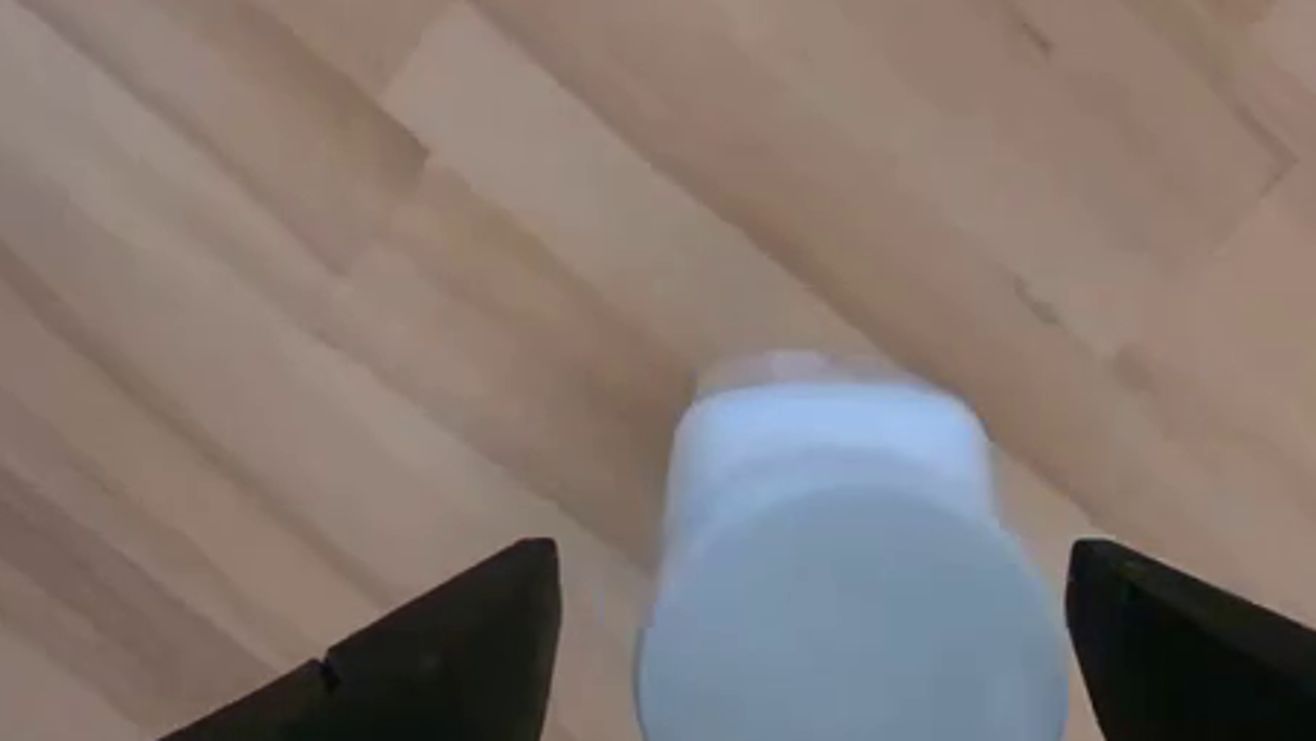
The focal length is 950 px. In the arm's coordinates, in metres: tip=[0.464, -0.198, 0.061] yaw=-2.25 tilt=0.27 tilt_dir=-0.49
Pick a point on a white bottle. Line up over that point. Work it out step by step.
White bottle: at (838, 614)
Spot straight below the gripper: (829, 572)
Gap right in the picture ~ 0.000 m
Gap up in the picture ~ 0.001 m
Picture right, in the arm's axes = (cos(yaw), sin(yaw)) = (cos(-2.25), sin(-2.25)) = (-0.628, -0.778)
Picture up, in the arm's axes = (-sin(yaw), cos(yaw)) = (0.778, -0.628)
Move = gap right * picture right + gap up * picture up = 0.000 * (-0.628, -0.778) + 0.001 * (0.778, -0.628) = (0.001, -0.001) m
New position = tip + move = (0.464, -0.198) + (0.001, -0.001) = (0.465, -0.199) m
Length of the move = sqrt(0.001**2 + (-0.001)**2) = 0.001 m
Lined up before moving (within 0.02 m)? 0.001 < 0.02, so yes
